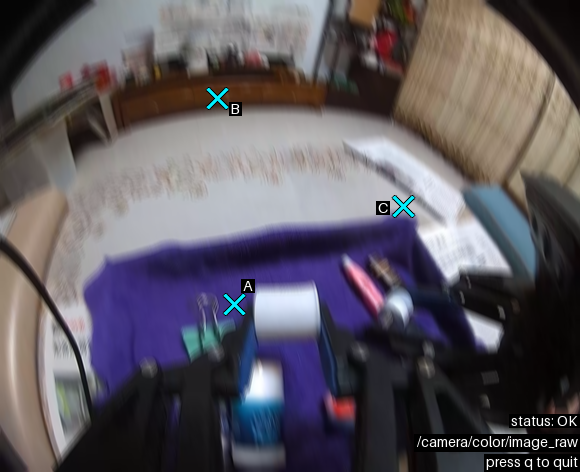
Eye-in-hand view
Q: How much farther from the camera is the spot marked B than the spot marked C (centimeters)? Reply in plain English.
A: Compared with the spot marked C, the spot marked B is farther from the lens by 107.5 centimetres.
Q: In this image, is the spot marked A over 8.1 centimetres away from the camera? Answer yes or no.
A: yes
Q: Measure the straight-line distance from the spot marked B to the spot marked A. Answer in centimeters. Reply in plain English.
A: The distance from the spot marked B to the spot marked A is 182.2 centimetres.
